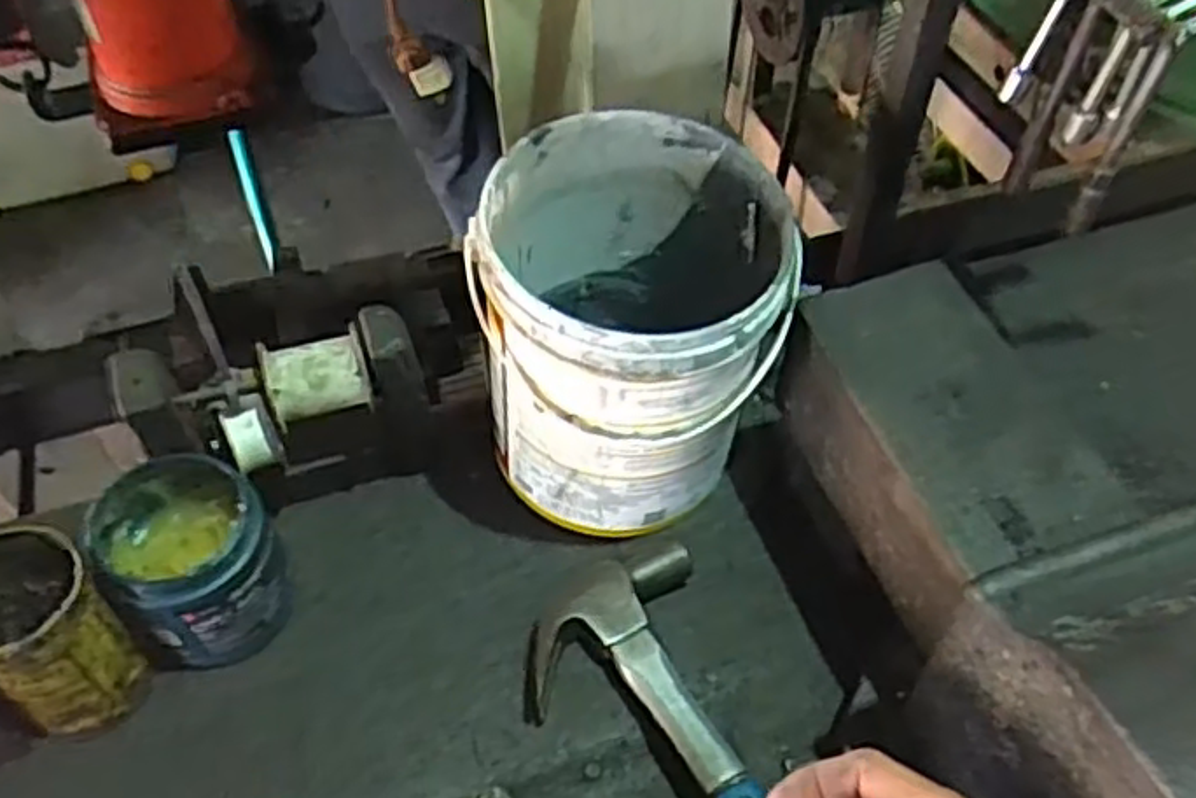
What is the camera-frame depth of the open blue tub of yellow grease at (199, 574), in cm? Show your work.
Edges: (187, 453), (187, 669)
Actual size across the line of sight ≈ 12.6 cm
Apparent size = 669 - 453 = 216 px
Focal length ≈ 1020 px
Depth = focal length · actual size / apparent size = 1020 · 12.6 / 216 = 59.5 cm
